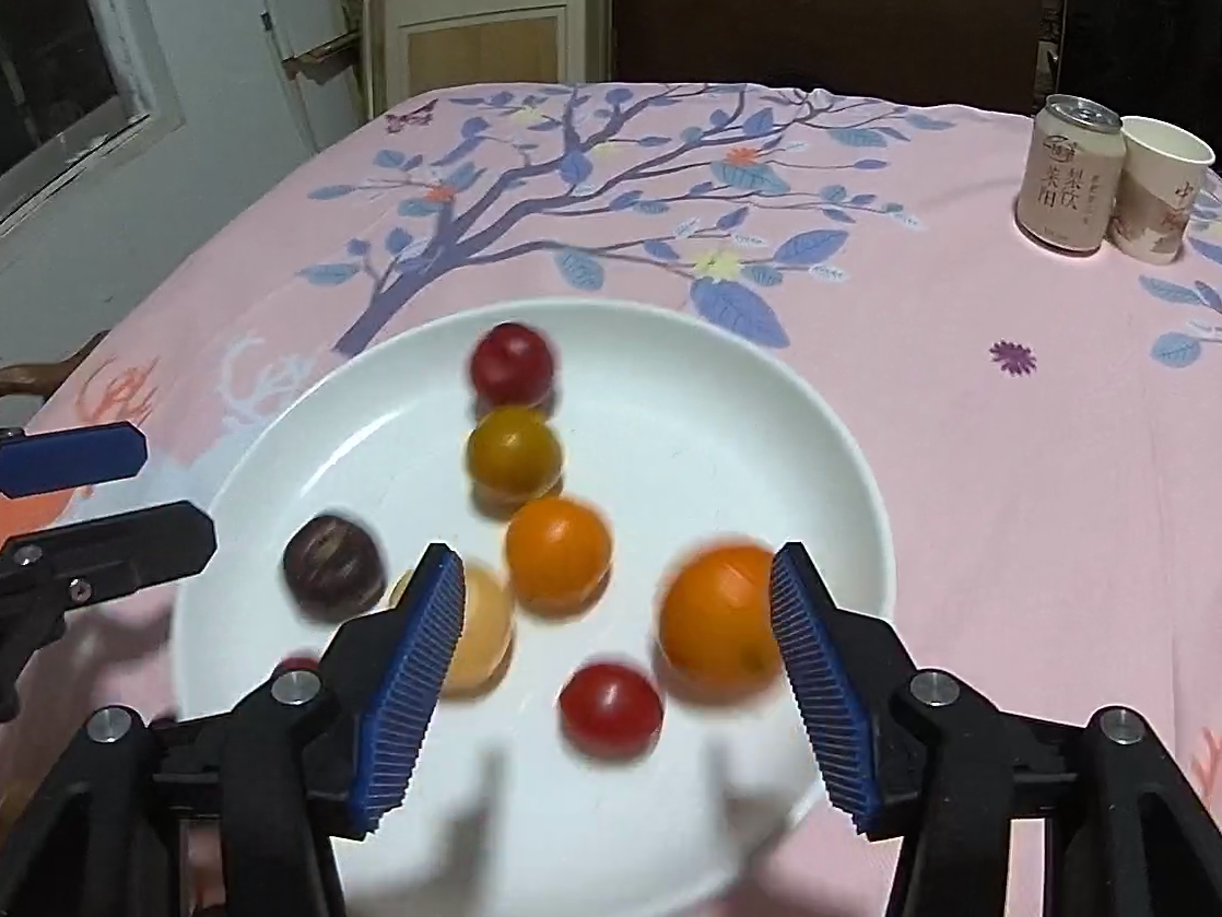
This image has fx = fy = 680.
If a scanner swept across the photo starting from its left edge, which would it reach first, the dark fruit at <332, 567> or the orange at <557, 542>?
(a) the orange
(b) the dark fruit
(b) the dark fruit
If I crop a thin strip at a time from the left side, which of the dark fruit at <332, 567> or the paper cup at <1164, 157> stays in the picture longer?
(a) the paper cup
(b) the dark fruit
(a) the paper cup
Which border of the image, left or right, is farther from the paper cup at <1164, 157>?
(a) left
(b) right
(a) left
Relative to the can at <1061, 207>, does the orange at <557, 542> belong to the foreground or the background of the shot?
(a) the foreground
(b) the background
(a) the foreground
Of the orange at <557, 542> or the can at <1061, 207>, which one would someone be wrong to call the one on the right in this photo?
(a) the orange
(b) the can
(a) the orange
